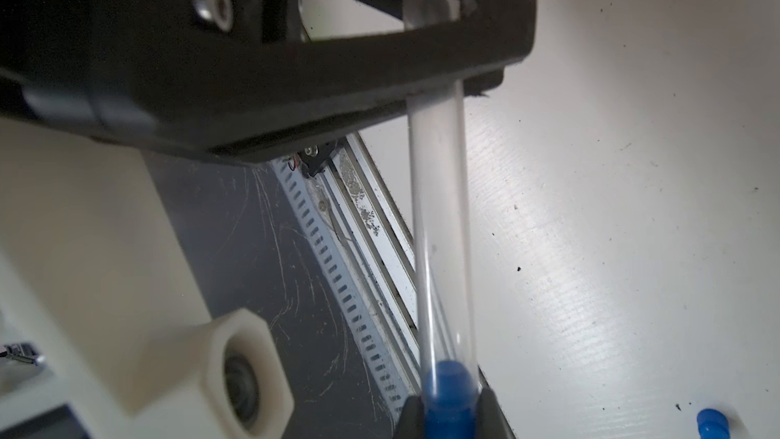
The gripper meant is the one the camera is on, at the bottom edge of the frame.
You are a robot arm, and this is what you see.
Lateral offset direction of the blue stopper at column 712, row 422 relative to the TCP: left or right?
right
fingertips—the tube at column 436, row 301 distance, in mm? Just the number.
32
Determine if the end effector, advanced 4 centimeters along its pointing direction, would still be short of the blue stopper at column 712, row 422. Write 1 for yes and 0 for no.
1
